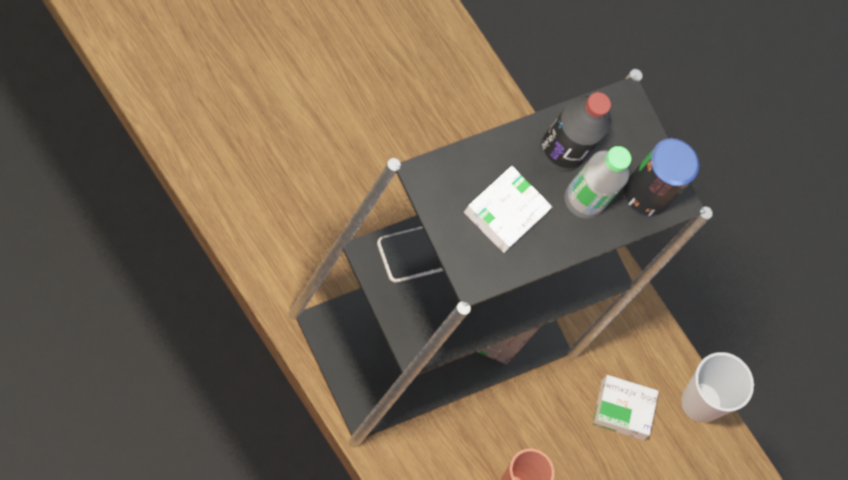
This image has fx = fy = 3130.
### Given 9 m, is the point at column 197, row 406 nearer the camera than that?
yes

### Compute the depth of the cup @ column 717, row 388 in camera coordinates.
4.8 m

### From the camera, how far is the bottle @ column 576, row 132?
4.1 m

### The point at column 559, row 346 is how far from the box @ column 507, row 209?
0.7 m

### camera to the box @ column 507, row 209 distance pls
4.1 m

